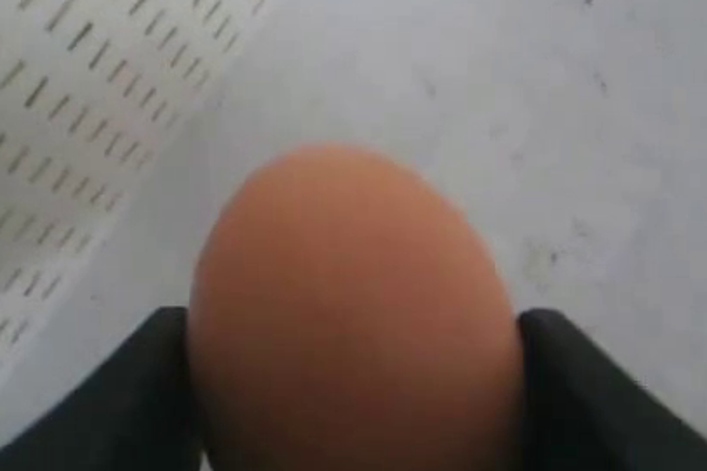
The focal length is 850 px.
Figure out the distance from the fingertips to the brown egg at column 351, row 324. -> Roughly 1.2 inches.
